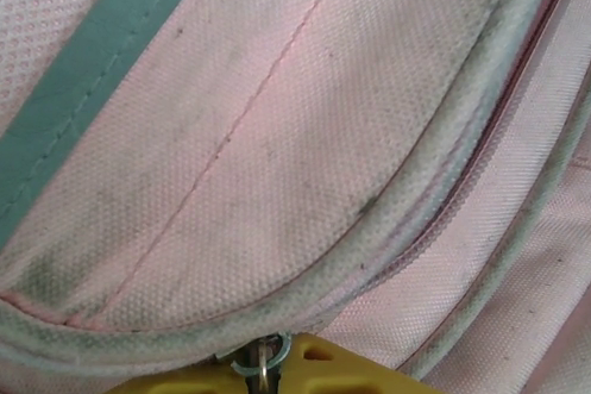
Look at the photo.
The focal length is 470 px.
- Which way should the grey-green strip be pushed to move it toward the nearest side edge of the photo, left or right?
- Left
- Which side edge of the image, right or left, would the bag located at column 183, row 132 reach first if pushed sideways along the shortest route out?
- Left
